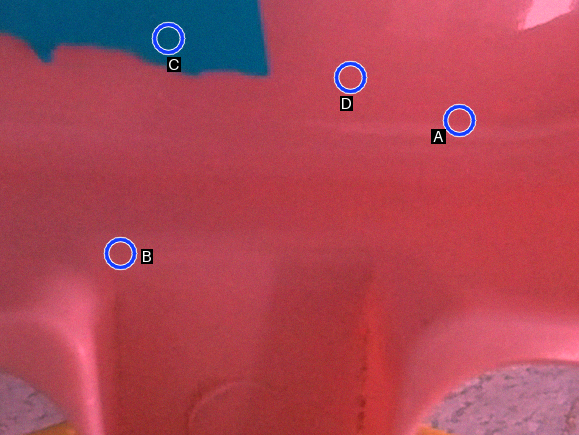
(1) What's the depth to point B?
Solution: 5.4 cm
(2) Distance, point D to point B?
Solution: 3.5 cm
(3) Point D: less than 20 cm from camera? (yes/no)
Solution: yes
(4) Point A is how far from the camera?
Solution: 7.7 cm
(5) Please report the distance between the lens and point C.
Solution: 7.0 cm
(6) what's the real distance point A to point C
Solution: 3.5 cm
